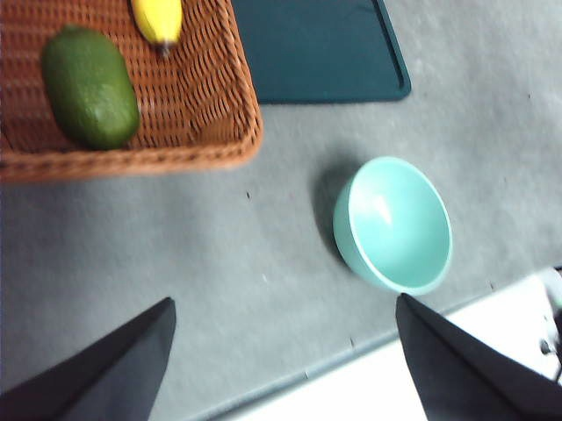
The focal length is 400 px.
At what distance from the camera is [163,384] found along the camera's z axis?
0.272 meters

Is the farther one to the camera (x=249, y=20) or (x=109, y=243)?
(x=249, y=20)

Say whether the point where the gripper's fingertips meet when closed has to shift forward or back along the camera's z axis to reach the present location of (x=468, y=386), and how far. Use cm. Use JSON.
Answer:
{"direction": "back", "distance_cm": 4.1}

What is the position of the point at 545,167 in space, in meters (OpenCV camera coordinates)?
(0.396, -0.066, 0.616)

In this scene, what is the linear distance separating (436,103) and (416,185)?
0.598ft

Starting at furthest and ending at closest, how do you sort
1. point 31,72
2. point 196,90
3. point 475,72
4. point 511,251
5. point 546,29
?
point 546,29
point 475,72
point 511,251
point 196,90
point 31,72

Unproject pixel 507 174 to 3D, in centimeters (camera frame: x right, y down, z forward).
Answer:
(30.6, -5.0, 55.7)

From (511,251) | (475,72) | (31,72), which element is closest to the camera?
(31,72)

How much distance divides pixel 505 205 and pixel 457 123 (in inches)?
5.03

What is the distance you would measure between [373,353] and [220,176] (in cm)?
21.1

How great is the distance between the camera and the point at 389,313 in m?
0.388

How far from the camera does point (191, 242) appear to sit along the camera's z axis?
307 millimetres

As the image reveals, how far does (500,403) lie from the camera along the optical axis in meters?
0.072

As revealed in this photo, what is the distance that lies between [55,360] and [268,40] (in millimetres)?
326

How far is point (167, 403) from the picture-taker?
271 mm

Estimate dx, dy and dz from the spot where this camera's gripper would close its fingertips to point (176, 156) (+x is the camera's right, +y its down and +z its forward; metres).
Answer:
(-0.072, -0.065, 0.131)

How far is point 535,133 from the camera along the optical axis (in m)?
0.625

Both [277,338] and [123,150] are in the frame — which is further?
[277,338]

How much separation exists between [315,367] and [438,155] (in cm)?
30.2

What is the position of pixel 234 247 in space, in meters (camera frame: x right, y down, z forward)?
(-0.043, 0.030, 0.324)

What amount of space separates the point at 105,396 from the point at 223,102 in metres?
0.252

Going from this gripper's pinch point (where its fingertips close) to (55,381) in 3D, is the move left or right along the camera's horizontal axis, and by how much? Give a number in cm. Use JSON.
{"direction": "left", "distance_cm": 4.6}

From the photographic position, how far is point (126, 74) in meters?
0.259

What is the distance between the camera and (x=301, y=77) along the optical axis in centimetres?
40.5

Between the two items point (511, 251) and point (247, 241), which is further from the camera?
point (511, 251)

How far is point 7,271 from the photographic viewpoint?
0.805 ft

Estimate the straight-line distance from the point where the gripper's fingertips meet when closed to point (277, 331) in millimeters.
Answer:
212
